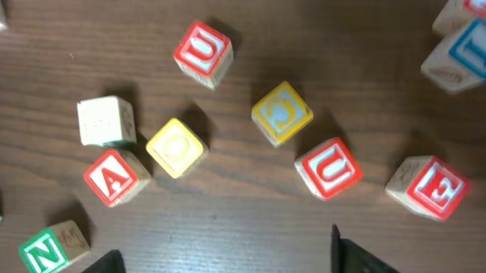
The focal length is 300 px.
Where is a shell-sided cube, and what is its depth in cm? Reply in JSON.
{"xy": [58, 246], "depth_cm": 20.7}
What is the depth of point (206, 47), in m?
0.198
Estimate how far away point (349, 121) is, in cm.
21.9
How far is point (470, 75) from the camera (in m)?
0.186
